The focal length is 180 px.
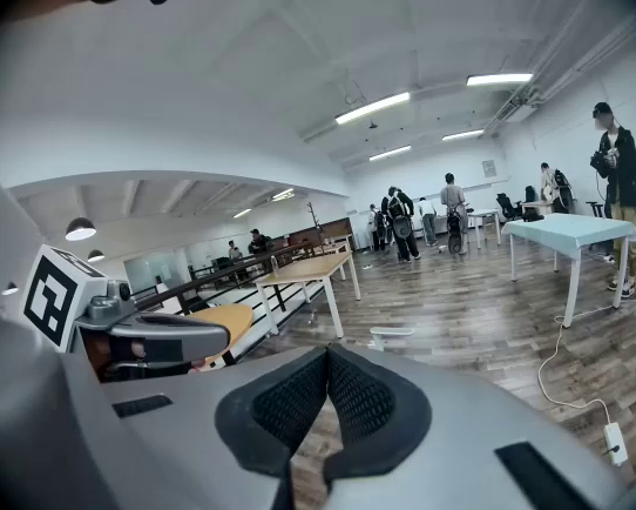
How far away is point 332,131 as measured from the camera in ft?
11.731

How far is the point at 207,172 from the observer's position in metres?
1.833

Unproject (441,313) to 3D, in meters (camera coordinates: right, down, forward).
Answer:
(1.295, 0.614, 1.572)

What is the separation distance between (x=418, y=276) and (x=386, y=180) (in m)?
4.027

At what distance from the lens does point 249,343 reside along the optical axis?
6.320ft

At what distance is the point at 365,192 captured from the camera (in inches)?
230.40

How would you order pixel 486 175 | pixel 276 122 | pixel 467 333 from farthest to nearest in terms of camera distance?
pixel 486 175, pixel 276 122, pixel 467 333

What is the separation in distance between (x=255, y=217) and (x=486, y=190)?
786.5 centimetres

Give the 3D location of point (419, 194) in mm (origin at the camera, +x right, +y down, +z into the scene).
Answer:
(3256, -1974, 5070)

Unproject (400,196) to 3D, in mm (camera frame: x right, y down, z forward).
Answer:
(1706, -1217, 3373)

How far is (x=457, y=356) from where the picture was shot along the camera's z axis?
1000 millimetres

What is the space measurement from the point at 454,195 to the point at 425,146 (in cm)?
262.0

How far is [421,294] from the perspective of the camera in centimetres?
209.8

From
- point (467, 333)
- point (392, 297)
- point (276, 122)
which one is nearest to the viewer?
point (467, 333)

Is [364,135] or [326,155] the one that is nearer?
[364,135]

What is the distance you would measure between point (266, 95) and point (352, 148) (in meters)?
3.146

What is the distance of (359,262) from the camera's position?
473.2 centimetres

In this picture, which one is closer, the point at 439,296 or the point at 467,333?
the point at 467,333

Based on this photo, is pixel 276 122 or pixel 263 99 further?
pixel 276 122

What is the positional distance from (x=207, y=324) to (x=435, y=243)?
17.562ft

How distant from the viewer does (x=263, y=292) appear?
6.999 ft

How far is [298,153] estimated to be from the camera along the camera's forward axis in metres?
3.551

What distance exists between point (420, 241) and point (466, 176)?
2.549m
